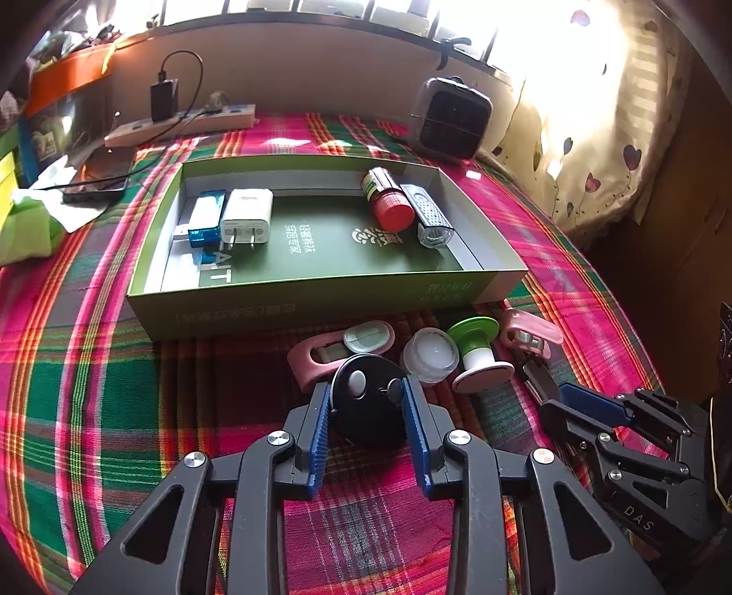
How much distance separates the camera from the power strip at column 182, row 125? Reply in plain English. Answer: The power strip at column 182, row 125 is at a depth of 0.279 m.
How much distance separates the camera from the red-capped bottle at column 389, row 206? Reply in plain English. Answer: The red-capped bottle at column 389, row 206 is at a depth of 0.195 m.
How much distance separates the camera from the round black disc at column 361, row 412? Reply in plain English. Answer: The round black disc at column 361, row 412 is at a depth of 0.106 m.
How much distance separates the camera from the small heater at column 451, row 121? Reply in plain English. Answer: The small heater at column 451, row 121 is at a depth of 0.332 m.
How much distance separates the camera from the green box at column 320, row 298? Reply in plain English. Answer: The green box at column 320, row 298 is at a depth of 0.132 m.
